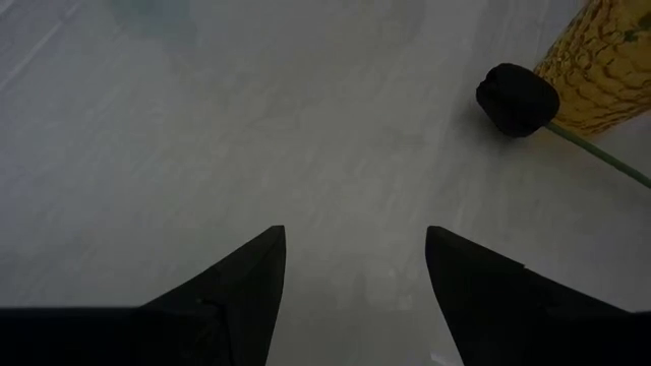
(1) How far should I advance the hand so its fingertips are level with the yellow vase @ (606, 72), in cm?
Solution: 7.8
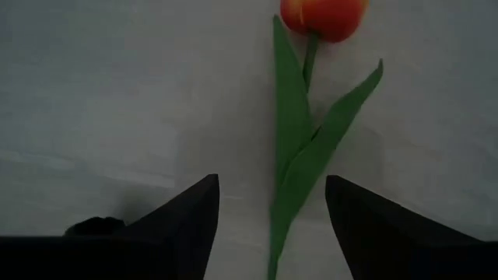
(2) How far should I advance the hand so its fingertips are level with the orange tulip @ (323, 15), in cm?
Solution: 1.6
